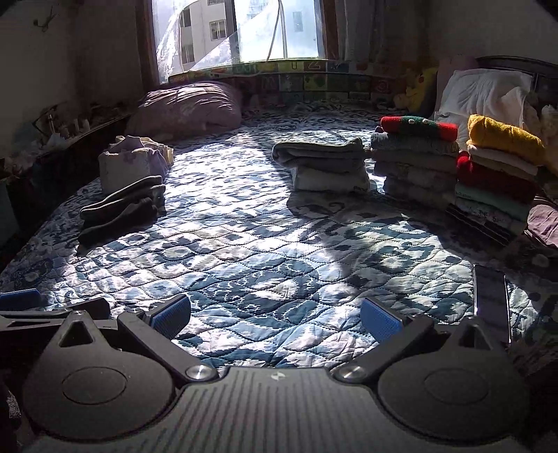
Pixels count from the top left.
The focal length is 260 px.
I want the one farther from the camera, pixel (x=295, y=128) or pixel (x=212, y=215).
It would be pixel (x=295, y=128).
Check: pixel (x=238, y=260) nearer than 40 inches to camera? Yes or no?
Yes
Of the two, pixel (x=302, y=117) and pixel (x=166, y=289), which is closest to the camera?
That would be pixel (x=166, y=289).
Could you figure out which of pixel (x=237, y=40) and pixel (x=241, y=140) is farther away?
I think pixel (x=237, y=40).
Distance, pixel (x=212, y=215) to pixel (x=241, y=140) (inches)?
Best guess: 28.4 inches.
